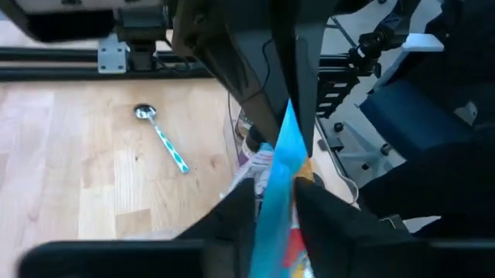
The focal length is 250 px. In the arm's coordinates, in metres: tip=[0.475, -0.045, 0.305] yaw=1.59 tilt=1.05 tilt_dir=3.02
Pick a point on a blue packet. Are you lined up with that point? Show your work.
Blue packet: at (280, 166)
Where the gripper would land if lowered vertically: (272, 185)
Error right in the picture ≈ 0.000 m
Error up in the picture ≈ 0.004 m
Picture right, in the arm's axes = (cos(yaw), sin(yaw)) = (cos(1.59), sin(1.59)) = (-0.019, 1.000)
Picture up, in the arm's axes = (-sin(yaw), cos(yaw)) = (-1.000, -0.019)
Move = error right × picture right + error up × picture up = 0.000 × (-0.019, 1.000) + 0.004 × (-1.000, -0.019) = (-0.004, 0.000) m
Goal = tip + move = (0.475, -0.045) + (-0.004, 0.000) = (0.471, -0.045) m
Length of the move = √((-0.004)² + 0.000²) = 0.004 m
Lined up (within 0.02 m)? 0.004 < 0.02, so yes
